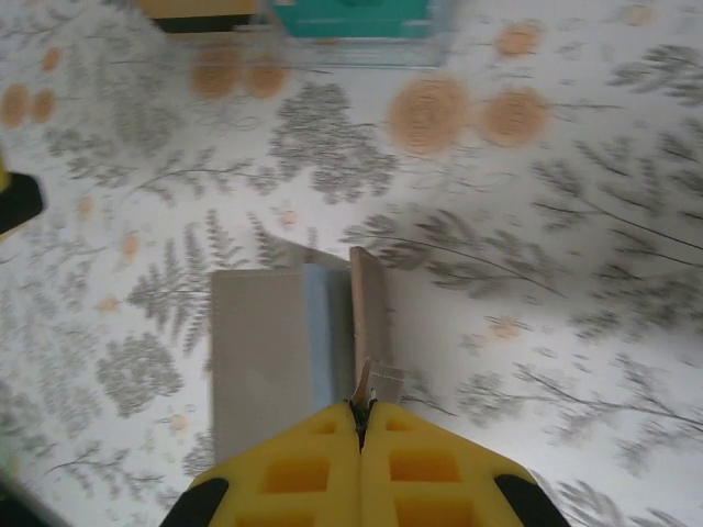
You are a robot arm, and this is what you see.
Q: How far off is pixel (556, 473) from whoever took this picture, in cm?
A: 18.0 centimetres
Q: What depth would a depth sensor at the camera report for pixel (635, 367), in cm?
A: 17.3 centimetres
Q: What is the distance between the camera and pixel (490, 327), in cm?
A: 19.6 centimetres
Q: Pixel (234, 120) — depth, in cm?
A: 26.5 centimetres
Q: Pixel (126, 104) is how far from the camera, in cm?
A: 30.4 centimetres
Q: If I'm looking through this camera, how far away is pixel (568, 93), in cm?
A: 19.2 centimetres
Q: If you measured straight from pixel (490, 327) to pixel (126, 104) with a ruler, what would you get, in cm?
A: 28.8 centimetres
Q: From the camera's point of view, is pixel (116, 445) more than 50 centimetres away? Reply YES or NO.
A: NO
